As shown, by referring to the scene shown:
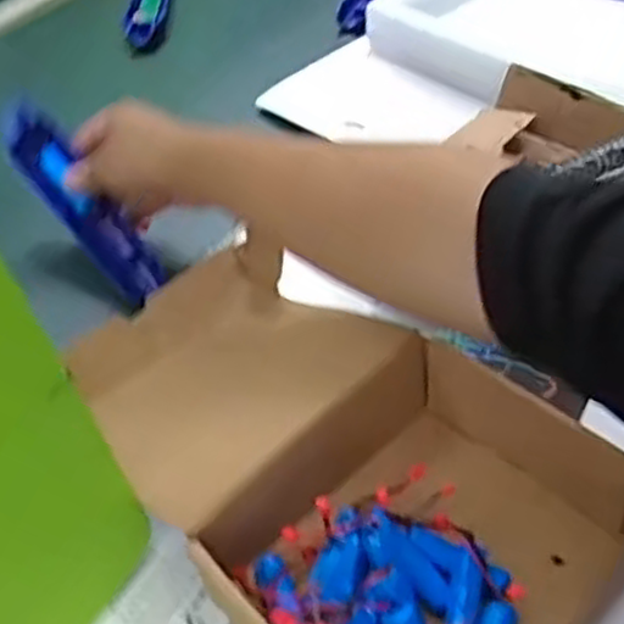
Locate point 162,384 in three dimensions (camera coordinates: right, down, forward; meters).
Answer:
(-0.083, 0.040, 0.504)

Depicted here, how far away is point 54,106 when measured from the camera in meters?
0.836

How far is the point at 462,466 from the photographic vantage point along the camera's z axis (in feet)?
1.489

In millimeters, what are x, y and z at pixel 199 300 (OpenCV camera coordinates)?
(-68, -8, 542)

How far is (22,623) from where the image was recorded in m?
0.428

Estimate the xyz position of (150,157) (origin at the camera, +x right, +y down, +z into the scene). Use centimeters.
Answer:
(-9.3, -9.0, 51.5)

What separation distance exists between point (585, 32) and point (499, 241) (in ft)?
1.578

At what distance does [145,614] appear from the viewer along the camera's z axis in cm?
43.0

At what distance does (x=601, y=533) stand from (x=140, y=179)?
32.3 cm

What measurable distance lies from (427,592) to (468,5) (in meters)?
0.531

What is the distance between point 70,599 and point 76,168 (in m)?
0.290

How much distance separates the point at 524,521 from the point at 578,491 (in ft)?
0.098

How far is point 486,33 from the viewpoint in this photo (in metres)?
0.747

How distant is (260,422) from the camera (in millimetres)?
479

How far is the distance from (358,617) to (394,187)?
0.622 ft

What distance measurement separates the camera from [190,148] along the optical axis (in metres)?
0.497

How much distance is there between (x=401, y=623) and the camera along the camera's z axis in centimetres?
36.2

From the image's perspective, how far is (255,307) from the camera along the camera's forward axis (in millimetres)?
545
